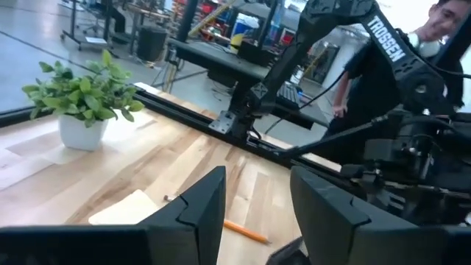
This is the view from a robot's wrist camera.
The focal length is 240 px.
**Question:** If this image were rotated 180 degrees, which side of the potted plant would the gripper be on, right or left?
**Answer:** left

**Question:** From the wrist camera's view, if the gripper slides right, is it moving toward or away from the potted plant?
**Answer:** away from

